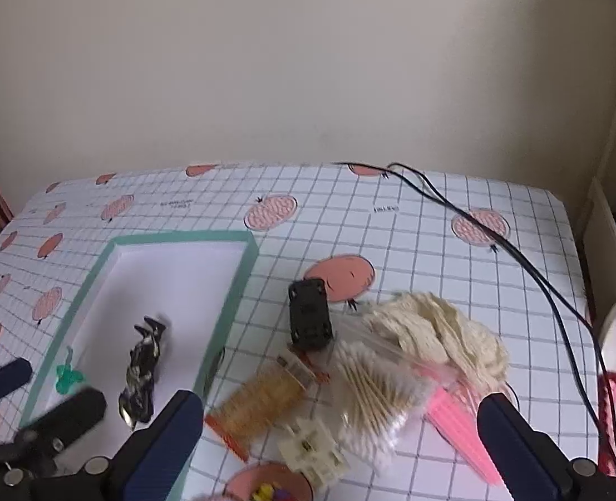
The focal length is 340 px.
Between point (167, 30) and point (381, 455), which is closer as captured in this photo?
point (381, 455)

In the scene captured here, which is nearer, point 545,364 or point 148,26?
point 545,364

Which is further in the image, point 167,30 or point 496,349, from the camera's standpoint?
point 167,30

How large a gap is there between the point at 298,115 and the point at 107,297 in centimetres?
38.6

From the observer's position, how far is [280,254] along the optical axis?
39.3 centimetres

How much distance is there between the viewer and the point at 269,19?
1.304ft

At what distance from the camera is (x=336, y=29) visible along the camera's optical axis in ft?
1.285

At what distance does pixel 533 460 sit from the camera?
0.183 ft

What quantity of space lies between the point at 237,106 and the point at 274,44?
0.414 ft

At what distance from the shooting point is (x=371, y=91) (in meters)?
0.443

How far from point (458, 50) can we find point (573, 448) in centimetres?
44.9

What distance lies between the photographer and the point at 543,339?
0.229 meters

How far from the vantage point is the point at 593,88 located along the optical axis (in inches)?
11.45

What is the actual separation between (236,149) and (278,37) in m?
0.225

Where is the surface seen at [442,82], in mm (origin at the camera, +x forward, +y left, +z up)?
(398, -175, 231)

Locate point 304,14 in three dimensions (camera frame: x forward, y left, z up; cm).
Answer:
(38.3, 1.1, 32.0)

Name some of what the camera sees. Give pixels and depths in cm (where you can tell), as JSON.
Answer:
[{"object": "black toy car", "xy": [310, 315], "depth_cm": 29.4}, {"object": "pink comb", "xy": [459, 428], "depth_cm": 19.5}, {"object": "black cable", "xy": [543, 286]}, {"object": "green-rimmed tray", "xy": [231, 309], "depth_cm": 34.8}]

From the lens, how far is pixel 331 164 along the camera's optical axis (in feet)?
1.644
